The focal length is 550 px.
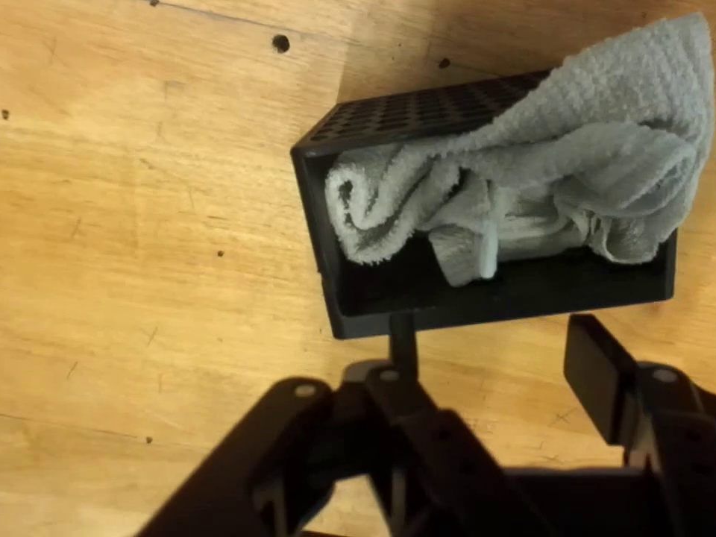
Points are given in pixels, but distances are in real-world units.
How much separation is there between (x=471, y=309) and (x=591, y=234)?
55 millimetres

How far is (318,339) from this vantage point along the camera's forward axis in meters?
0.378

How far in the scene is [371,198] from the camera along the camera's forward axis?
0.702ft

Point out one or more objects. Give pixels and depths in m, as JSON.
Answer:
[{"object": "black box", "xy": [526, 308], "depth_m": 0.209}, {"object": "white towel", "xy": [570, 150], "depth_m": 0.171}]

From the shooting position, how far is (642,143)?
0.159m

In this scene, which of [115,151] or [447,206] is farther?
[115,151]

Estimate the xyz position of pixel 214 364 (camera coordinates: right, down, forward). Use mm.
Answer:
(-101, 68, 393)

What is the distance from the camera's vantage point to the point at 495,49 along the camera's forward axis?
29.4cm

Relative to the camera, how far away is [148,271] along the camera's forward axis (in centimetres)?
36.8

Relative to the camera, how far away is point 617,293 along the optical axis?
8.11 inches

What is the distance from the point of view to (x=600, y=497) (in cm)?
8.8

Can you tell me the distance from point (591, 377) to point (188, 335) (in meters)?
0.301

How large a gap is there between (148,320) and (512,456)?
28.2 cm

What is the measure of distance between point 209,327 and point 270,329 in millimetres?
42

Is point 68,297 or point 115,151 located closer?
point 115,151

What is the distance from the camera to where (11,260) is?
373mm

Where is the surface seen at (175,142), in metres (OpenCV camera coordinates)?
(-0.107, -0.075, 0.331)
